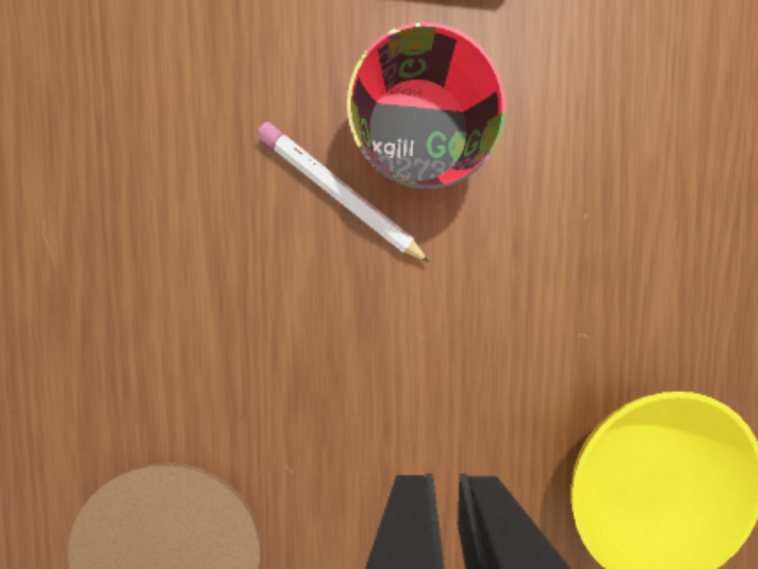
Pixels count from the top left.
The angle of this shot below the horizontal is 87°.
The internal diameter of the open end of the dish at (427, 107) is 7.0 cm.
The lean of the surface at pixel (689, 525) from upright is 47°.
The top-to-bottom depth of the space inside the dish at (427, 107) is 2.9 cm.
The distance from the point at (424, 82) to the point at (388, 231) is 8.0 cm.
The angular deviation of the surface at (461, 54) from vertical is 15°.
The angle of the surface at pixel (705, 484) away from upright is 52°.
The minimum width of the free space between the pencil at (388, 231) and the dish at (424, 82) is 1.7 cm.
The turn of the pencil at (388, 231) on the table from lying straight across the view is 38°.
